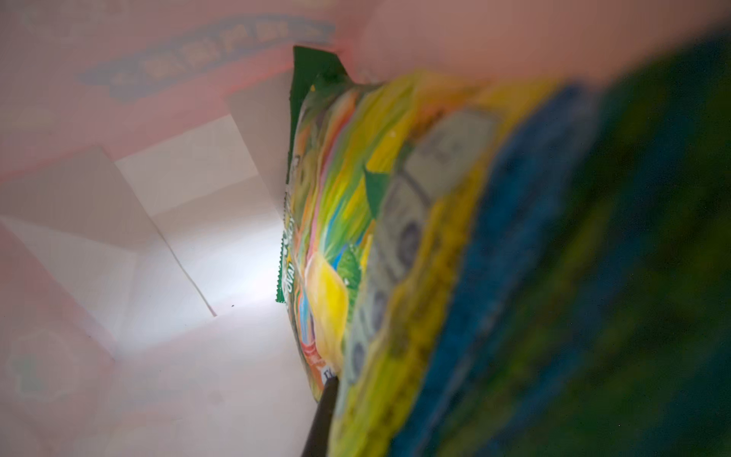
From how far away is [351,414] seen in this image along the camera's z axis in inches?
2.57

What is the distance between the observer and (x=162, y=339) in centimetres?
20.9

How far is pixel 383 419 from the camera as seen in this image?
59 mm

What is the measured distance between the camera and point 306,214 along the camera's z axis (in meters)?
0.114

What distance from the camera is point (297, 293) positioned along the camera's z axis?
4.81 inches

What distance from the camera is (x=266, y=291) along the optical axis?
0.202 meters

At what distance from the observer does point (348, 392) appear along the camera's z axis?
7.0 centimetres
